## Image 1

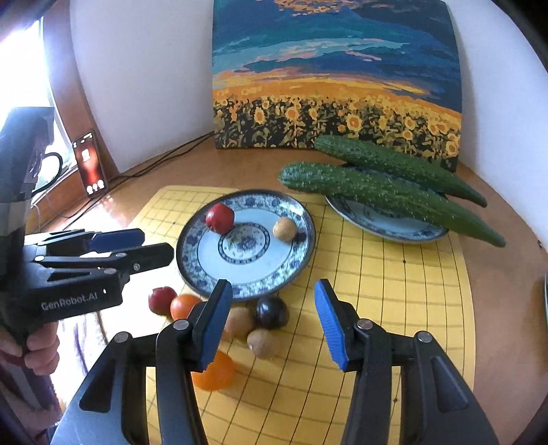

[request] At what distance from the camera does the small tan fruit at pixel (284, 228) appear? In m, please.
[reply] 0.203
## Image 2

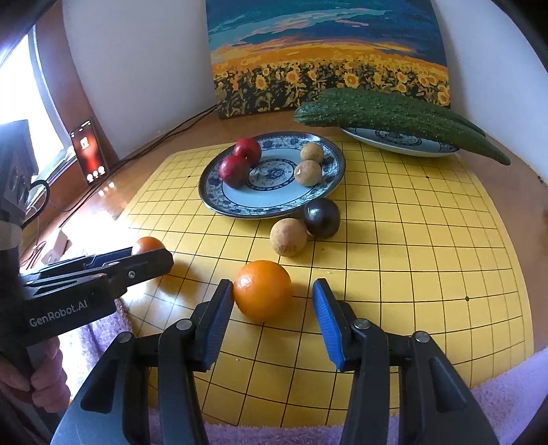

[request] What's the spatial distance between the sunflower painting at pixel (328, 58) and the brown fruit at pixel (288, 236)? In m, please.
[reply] 0.366
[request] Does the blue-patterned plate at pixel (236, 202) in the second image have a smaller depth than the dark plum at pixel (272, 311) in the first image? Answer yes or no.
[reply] no
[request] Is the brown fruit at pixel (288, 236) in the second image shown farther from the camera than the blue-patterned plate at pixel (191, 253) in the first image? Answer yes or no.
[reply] no
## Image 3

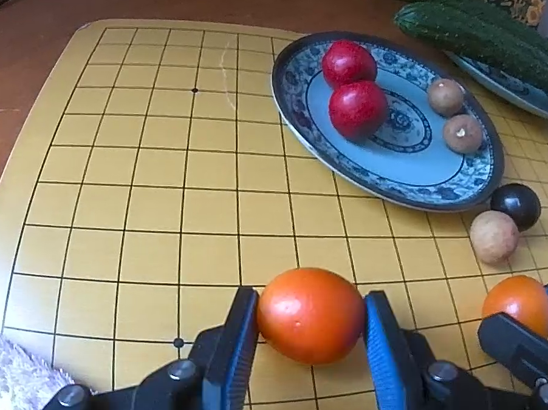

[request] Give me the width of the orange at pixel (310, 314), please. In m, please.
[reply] 0.033
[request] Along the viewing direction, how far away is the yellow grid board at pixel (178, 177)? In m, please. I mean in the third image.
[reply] 0.159
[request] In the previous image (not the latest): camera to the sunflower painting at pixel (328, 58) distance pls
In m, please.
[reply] 0.285
